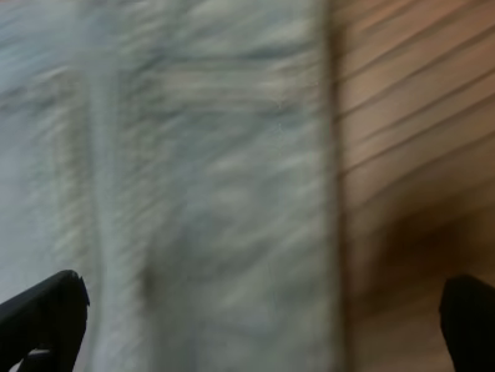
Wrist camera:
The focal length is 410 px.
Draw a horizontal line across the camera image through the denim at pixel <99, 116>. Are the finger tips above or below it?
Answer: Below
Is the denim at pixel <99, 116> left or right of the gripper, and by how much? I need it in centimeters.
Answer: Left by 7.1 centimeters
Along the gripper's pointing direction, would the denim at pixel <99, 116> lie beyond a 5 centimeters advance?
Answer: Yep
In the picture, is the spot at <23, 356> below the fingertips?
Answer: Yep
